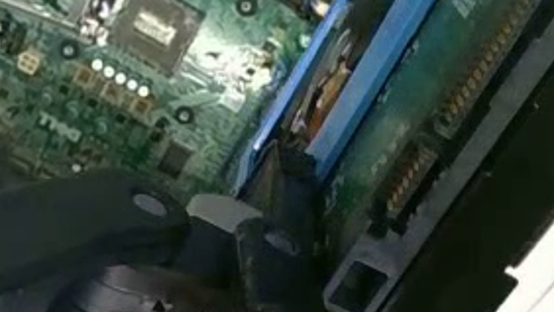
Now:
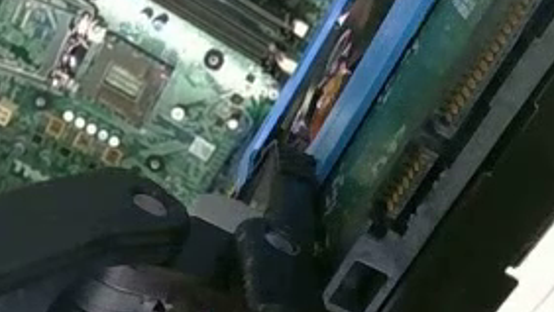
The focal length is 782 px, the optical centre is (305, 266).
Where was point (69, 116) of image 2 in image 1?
[98, 65]
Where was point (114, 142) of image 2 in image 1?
[144, 92]
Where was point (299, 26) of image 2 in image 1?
out of view
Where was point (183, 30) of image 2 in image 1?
out of view
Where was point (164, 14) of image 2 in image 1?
out of view
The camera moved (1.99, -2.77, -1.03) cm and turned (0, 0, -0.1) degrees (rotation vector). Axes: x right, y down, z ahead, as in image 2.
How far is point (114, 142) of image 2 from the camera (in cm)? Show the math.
In image 1: (144, 92)
Lens distortion: small
Corrected for the turn = (144, 92) rotated by (0, 0, 0.1) degrees = (144, 92)
Disparity in y = 92 - 142 = -50 px
Pixels from centre = 92 - 266 = -174 px
Depth = (focal length * move down - pixels from centre * move ahead) / disparity = (782 * (-2.77) - (-174) * (-1.03)) / (-50) = (-2166.14 - 179.22) / (-50) = -2345.36 / (-50) = 46.9 cm
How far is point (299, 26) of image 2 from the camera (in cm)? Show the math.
In image 1: out of view, so can't triangulate
Estimated depth: about 41.0 cm
